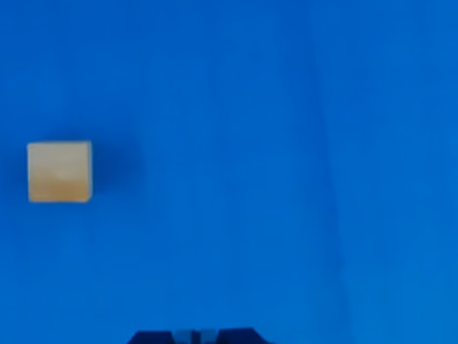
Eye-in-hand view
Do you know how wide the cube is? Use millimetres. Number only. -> 33
